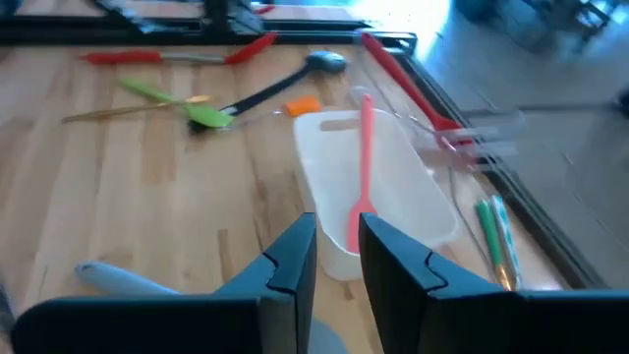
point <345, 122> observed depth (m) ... 0.437
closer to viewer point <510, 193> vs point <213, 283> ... point <213, 283>
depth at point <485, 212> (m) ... 0.435
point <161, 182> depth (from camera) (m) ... 0.398
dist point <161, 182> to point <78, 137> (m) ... 0.142
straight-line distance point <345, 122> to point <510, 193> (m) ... 0.258
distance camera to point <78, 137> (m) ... 0.425
